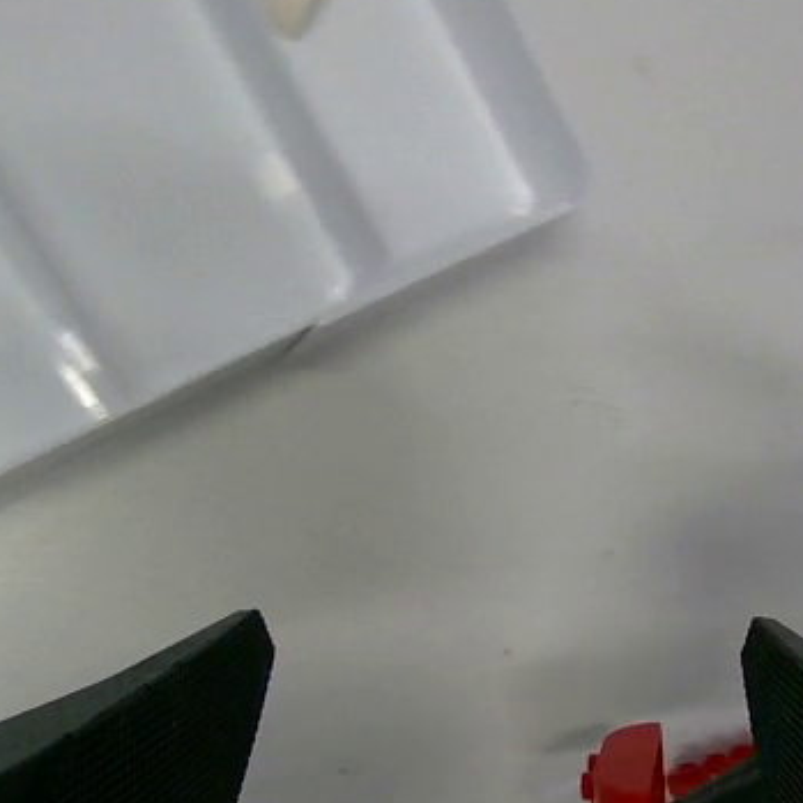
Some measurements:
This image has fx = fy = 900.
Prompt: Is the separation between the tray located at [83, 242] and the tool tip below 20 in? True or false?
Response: True.

